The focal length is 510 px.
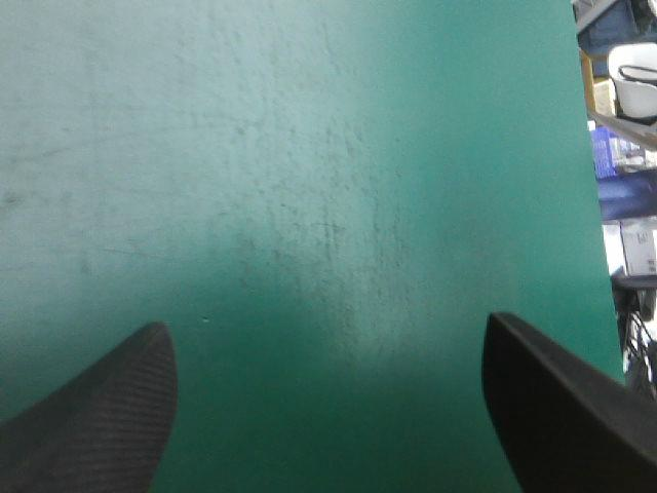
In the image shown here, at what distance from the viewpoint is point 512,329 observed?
10.5 centimetres

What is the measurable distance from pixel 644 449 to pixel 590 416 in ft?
0.036

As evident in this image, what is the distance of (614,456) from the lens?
70 mm

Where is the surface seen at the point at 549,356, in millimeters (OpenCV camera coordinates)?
(41, 25, 94)

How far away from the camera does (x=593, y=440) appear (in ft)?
0.245

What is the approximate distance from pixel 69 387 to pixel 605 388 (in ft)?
0.293

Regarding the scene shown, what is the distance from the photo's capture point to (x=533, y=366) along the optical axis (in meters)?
0.094

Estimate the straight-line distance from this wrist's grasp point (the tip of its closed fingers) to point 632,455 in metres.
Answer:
0.066

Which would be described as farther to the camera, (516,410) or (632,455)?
(516,410)

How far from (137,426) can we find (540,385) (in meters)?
0.075

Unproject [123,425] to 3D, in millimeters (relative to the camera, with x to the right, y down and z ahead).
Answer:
(-36, 37, 92)

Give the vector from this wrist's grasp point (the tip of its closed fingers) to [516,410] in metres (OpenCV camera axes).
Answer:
(0.037, 0.006, -0.018)

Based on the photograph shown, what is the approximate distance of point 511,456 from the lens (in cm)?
10.6

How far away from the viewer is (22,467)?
0.065 meters

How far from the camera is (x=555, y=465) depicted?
8.7 centimetres

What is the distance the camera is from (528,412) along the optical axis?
0.097m

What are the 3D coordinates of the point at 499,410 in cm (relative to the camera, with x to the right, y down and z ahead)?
(3.8, 4.1, 11.1)

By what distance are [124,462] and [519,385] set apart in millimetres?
75

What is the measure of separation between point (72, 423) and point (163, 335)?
3.5 centimetres

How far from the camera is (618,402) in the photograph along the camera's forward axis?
0.260ft
